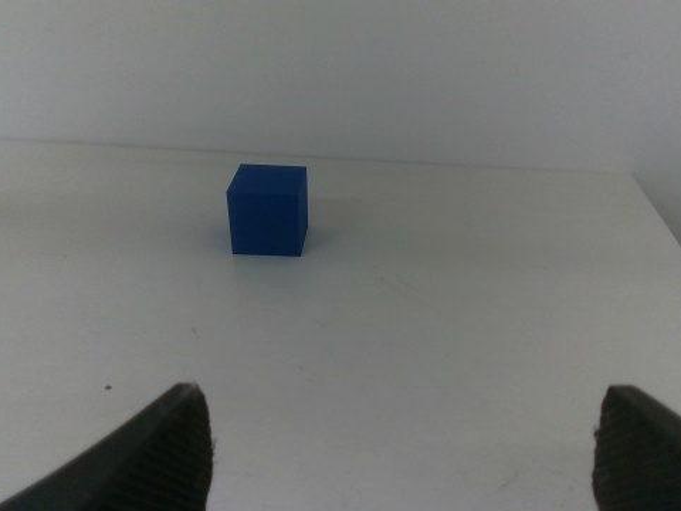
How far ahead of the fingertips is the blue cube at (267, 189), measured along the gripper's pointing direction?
33.8 cm more.
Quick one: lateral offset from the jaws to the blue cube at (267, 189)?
Something like 8.1 cm left.
